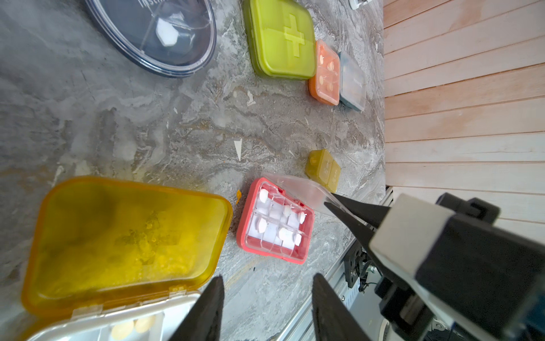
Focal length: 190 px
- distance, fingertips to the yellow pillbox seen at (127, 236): 94mm
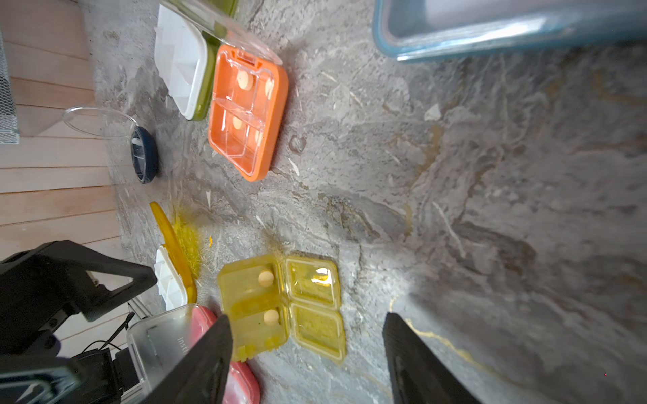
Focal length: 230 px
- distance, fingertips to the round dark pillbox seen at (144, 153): 318mm
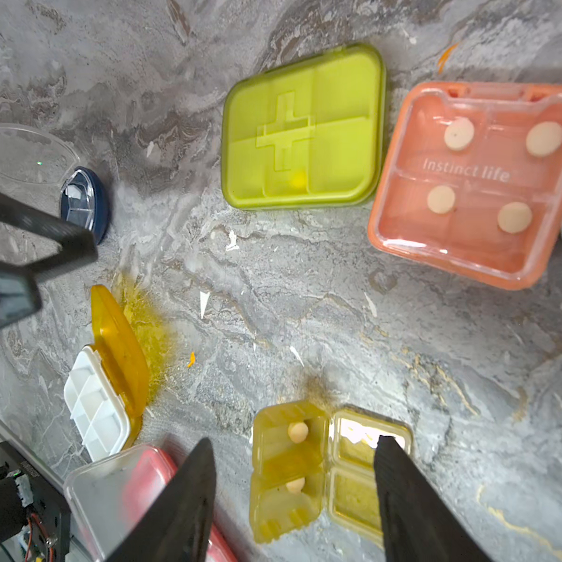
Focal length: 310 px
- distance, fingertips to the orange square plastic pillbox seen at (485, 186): 115mm
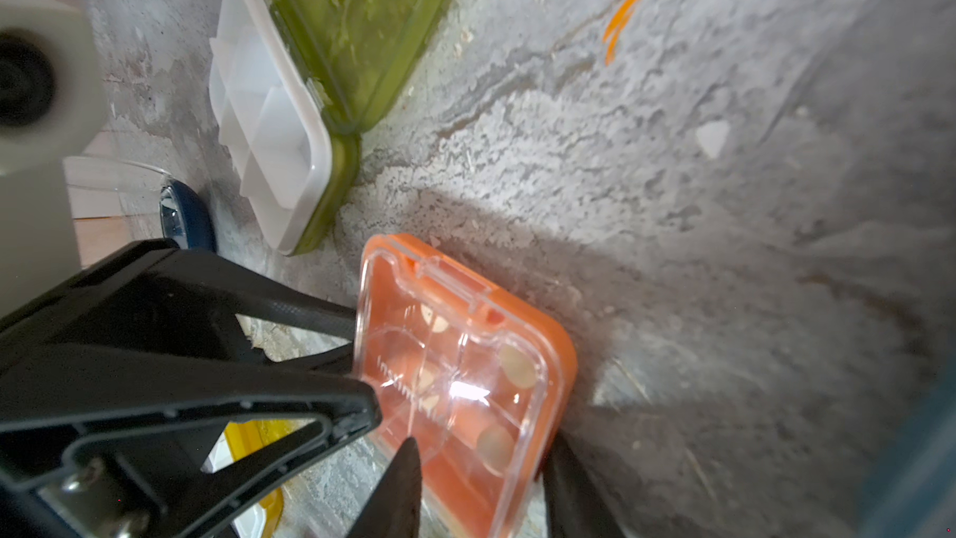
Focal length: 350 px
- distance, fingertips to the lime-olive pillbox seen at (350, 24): 136mm
